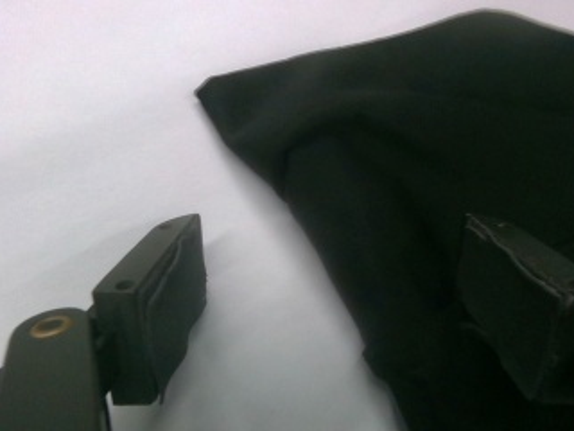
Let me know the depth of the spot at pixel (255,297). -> ~10.5 centimeters.
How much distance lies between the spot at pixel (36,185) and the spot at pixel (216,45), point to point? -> ~8.3 centimeters.
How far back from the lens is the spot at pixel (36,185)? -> ~11.3 centimeters.
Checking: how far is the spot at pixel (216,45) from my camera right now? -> ~15.2 centimeters.
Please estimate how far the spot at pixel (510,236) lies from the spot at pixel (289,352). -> ~5.9 centimeters.
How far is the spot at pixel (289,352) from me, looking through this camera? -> ~10.1 centimeters.
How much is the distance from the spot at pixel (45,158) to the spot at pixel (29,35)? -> ~5.7 centimeters.
